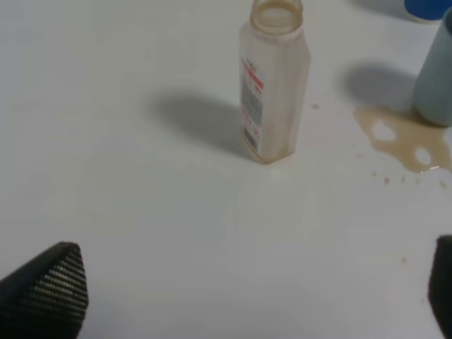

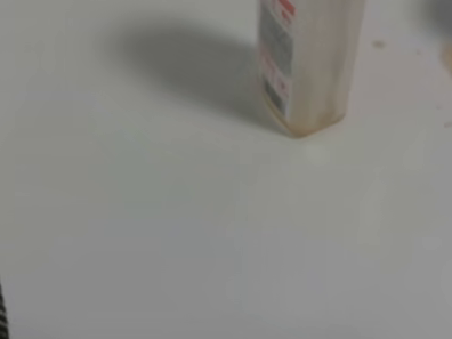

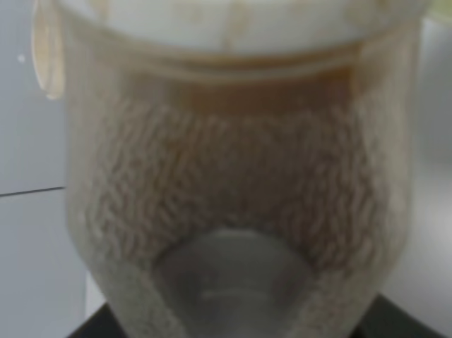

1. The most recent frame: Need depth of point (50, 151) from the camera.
48.2 cm.
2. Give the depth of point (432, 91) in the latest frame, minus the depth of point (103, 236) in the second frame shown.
-20.9 cm.
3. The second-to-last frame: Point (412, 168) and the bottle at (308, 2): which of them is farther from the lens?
Point (412, 168).
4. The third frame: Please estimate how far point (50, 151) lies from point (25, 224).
9.6 cm.
